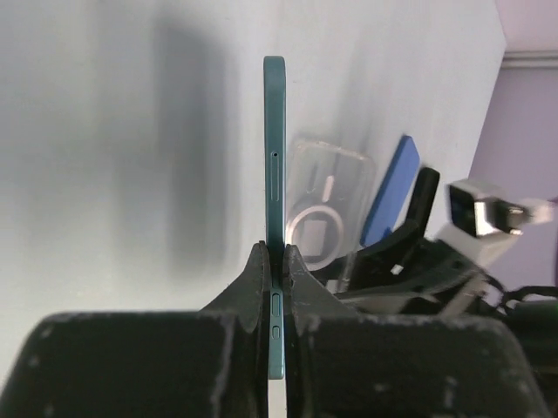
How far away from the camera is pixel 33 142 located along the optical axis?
13.1 centimetres

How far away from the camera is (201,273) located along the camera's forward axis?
0.22 meters

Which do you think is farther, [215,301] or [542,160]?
[542,160]

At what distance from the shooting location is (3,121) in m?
0.12

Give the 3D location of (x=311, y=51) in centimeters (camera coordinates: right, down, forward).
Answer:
(2.1, -11.4, 24.2)

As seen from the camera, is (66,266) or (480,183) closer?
(66,266)

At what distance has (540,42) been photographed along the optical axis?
2.149ft

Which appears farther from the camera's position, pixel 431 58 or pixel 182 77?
pixel 431 58

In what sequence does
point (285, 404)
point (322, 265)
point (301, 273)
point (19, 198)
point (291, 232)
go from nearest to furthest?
point (285, 404)
point (301, 273)
point (19, 198)
point (291, 232)
point (322, 265)

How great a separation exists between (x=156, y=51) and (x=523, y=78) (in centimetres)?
84.9

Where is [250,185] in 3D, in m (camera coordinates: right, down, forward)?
(-0.021, -0.018, 0.230)

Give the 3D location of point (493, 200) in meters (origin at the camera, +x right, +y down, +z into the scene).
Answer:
(0.162, -0.008, 0.259)

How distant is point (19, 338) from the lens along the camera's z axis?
14.5 cm

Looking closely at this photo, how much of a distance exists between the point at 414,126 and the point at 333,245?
0.20 meters

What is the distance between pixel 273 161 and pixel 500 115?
2.733 ft

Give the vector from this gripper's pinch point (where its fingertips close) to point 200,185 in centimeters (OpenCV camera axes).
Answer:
(-4.5, -3.3, 4.9)

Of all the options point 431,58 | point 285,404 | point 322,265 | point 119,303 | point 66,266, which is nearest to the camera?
point 285,404

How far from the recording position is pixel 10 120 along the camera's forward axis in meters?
0.12

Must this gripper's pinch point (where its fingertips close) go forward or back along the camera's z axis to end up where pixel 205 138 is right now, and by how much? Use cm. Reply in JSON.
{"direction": "forward", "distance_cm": 4.3}

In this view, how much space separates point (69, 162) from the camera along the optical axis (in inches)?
5.59

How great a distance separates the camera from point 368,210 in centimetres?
38.6

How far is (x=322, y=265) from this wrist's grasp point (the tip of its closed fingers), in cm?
19.5

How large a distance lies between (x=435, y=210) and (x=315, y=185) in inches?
15.63

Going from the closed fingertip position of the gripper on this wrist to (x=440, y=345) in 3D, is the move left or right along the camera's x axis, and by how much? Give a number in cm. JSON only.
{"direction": "right", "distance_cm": 1.7}

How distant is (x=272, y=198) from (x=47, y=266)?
10.4cm

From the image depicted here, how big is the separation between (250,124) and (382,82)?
7.15 inches

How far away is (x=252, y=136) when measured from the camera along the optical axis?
0.22m
